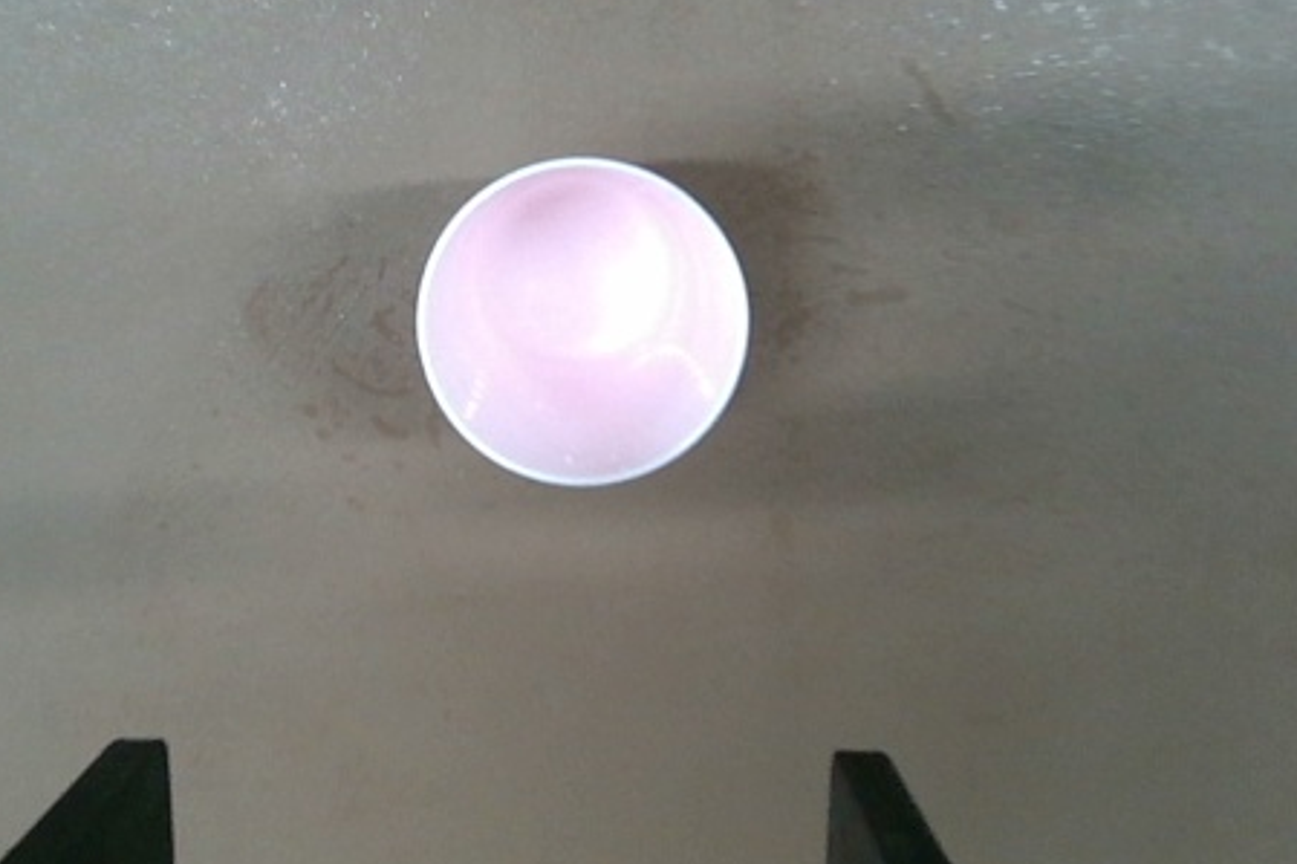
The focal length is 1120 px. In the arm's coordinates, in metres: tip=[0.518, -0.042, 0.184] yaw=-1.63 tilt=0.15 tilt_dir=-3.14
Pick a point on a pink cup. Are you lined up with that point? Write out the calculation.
Pink cup: pixel (584, 322)
Where the gripper would land: (532, 443)
Error right in the image ≈ 0.017 m
Error up in the image ≈ 0.040 m
Image right, in the arm's axes = (cos(yaw), sin(yaw)) = (cos(-1.63), sin(-1.63)) = (-0.059, -0.998)
Image up, in the arm's axes = (-sin(yaw), cos(yaw)) = (0.998, -0.059)
Move = error right × image right + error up × image up = 0.017 × (-0.059, -0.998) + 0.040 × (0.998, -0.059) = (0.039, -0.019) m
Goal = tip + move = (0.518, -0.042) + (0.039, -0.019) = (0.557, -0.061) m
Distance to move = √(0.039² + (-0.019)²) = 0.043 m
Lined up (within 0.02 m)? 0.043 ≥ 0.02, so no
